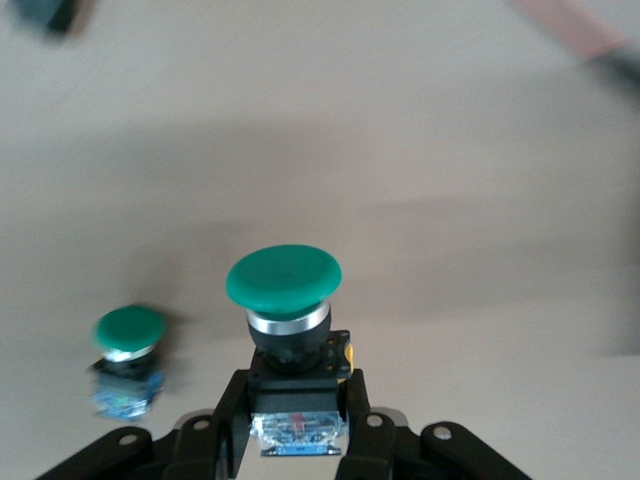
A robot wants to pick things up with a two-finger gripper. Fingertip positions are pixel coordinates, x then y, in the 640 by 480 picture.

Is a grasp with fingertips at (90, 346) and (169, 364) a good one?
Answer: Yes

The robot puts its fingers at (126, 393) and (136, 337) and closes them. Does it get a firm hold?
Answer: No

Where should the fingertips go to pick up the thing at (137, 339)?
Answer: [[87, 349], [171, 365]]

